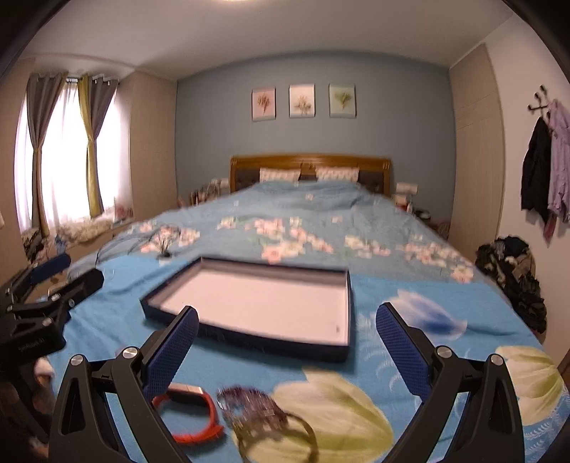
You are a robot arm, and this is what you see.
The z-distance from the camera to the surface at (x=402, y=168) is 6.7 ft.
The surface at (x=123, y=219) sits 6.8 ft from the camera.
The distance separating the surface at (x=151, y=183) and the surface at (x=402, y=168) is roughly 9.8 ft.
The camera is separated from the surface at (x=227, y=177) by 8.4 ft.
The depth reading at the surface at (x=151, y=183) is 7.5 ft.
